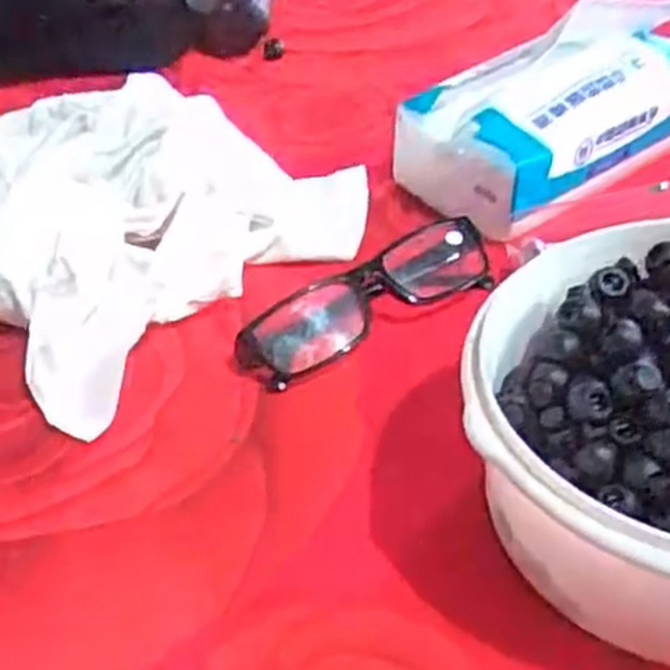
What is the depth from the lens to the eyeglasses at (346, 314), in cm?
43.0
